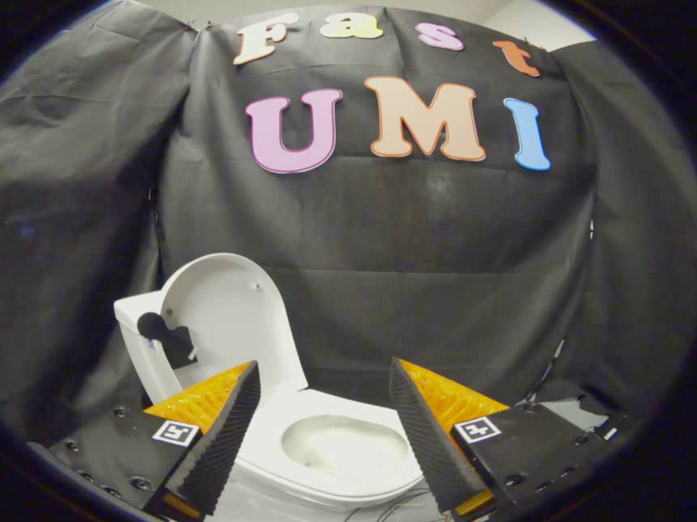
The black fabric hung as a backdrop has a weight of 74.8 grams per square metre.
(1) For this image, determine the depth of the spot at pixel x=196, y=320. I need it in centimeters.
Solution: about 40.1 centimetres
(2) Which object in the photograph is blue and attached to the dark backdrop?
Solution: A blue letter I.
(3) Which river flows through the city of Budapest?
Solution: The Danube flows through the city of Budapest.
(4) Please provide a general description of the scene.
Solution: A white toilet with its lid raised stands in front of a black fabric backdrop. Colourful letters spelling "Fast UMI" are attached to the backdrop. Two black and orange gripper fingers extend into view from the lower left and lower right.
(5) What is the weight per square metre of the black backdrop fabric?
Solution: The black backdrop fabric weighs 74.8 grams per square metre.
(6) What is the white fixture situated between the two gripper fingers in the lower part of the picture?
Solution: A toilet.
